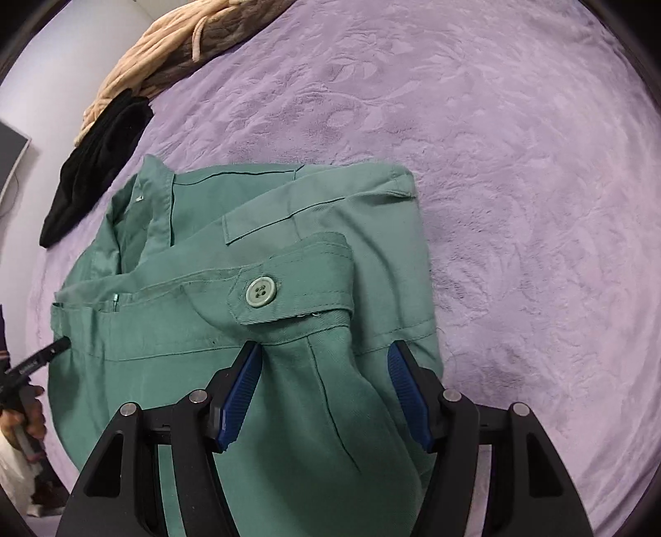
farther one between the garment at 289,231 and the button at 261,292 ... The garment.
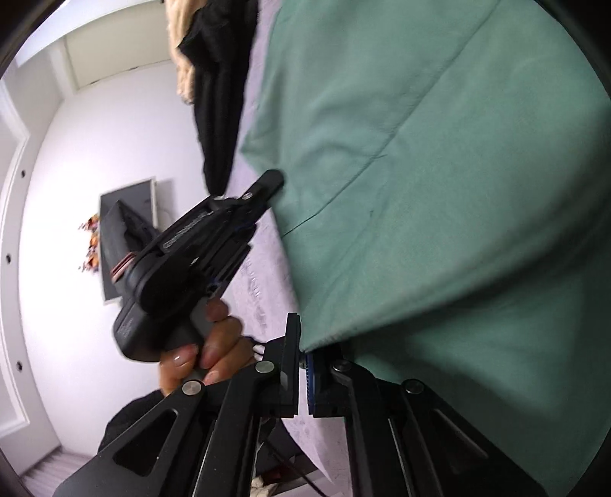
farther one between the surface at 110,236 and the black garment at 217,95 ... The black garment at 217,95.
